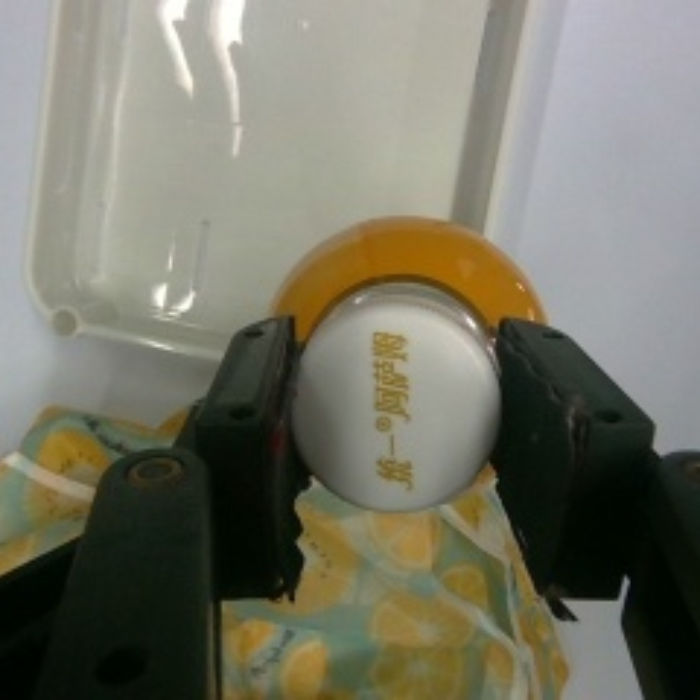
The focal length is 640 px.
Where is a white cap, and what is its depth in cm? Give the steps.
Location: (395, 409)
Edge pixels: (296, 396), (497, 396)
Size in the image = 497 − 296 = 201 px
Actual size ≈ 3.0 cm
Depth = focal length × actual size / size in the image = 640 × 3.0 / 201 = 9.6 cm
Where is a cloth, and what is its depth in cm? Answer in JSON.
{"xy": [412, 619], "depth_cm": 26.5}
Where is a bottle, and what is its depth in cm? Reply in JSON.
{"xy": [401, 293], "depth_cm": 9.6}
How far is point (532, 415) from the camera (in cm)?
8.7
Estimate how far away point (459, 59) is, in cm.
29.1
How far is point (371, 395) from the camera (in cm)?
9.3
